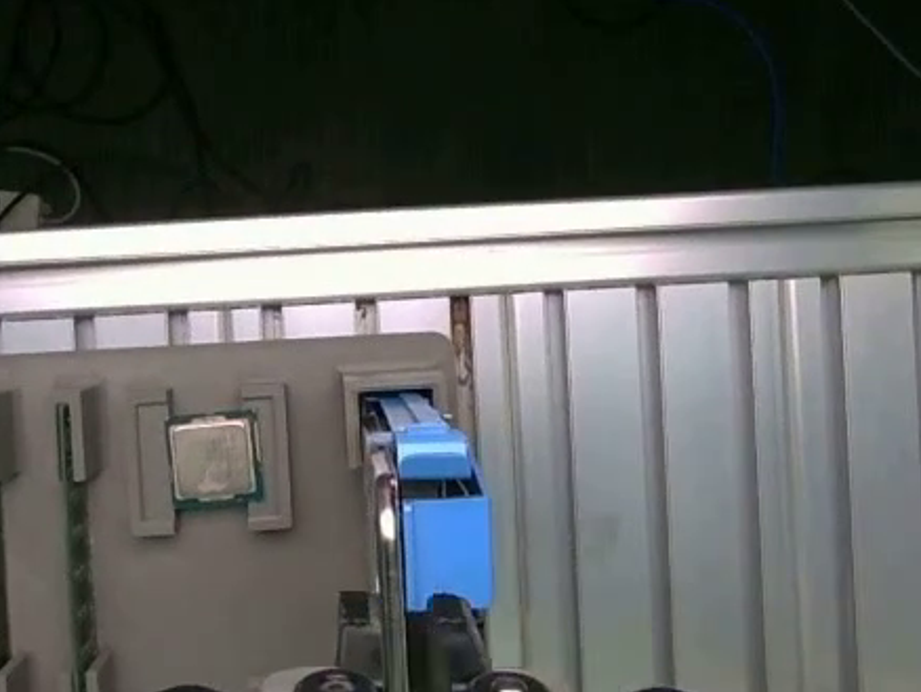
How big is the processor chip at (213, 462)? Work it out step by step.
Physical span ≈ 3.5 cm
Endpoints: (210, 414), (217, 503)
Span in pixels = √((217 - 210)² + (503 - 414)²) = 89 px
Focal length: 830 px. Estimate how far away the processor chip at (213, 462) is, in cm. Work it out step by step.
Distance = focal length × physical span / span in pixels = 830 × 3.5 / 89 = 32.6 cm
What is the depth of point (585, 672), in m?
0.353
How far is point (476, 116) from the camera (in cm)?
118.3
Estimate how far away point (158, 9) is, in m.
1.180
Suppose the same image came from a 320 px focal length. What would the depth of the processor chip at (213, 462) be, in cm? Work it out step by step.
Distance = focal length × physical span / span in pixels = 320 × 3.5 / 89 = 12.6 cm
